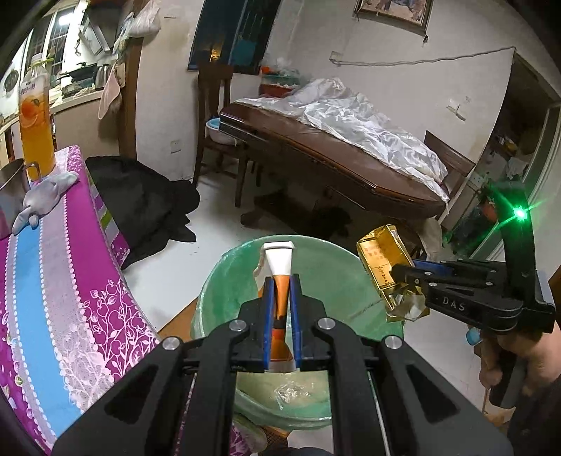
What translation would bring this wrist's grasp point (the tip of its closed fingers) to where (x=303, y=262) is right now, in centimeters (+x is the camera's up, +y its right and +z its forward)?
(-1.2, 3.2, 19.6)

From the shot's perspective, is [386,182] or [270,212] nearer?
[386,182]

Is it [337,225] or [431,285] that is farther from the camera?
[337,225]

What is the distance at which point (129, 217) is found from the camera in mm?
922

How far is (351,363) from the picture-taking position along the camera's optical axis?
5.6 centimetres

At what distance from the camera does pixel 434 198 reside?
1.945 ft

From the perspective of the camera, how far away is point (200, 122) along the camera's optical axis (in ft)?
4.06

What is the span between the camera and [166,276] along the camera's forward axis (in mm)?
972

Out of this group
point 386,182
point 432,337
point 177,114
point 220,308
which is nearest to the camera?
point 220,308

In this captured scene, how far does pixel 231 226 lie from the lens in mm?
1344

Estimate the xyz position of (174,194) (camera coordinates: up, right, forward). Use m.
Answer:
(0.249, -0.726, 1.299)

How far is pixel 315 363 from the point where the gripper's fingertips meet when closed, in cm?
6.8

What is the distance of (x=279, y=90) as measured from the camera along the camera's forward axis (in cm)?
149.3

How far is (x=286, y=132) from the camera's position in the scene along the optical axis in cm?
63.5

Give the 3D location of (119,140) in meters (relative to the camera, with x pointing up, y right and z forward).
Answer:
(0.659, -1.180, 1.108)

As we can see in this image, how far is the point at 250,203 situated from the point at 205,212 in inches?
13.48

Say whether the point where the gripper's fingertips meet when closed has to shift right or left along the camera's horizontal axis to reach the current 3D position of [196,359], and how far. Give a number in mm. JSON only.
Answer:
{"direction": "left", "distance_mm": 31}

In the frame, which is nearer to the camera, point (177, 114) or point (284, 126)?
point (284, 126)

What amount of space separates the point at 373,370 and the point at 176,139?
1.65 metres

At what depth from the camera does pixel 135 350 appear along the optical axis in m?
0.14

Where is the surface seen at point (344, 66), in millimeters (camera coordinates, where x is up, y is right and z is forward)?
(1343, 499, 1306)

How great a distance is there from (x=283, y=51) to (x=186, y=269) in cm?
196.2

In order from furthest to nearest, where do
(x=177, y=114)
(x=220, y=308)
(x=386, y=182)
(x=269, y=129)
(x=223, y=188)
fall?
(x=223, y=188), (x=177, y=114), (x=269, y=129), (x=386, y=182), (x=220, y=308)

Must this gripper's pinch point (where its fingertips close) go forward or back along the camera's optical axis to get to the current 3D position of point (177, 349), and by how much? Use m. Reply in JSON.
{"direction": "back", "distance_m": 0.068}

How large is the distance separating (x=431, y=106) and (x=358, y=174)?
128.4cm

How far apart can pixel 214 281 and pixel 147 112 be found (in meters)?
1.35

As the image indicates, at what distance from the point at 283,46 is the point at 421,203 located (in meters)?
1.88
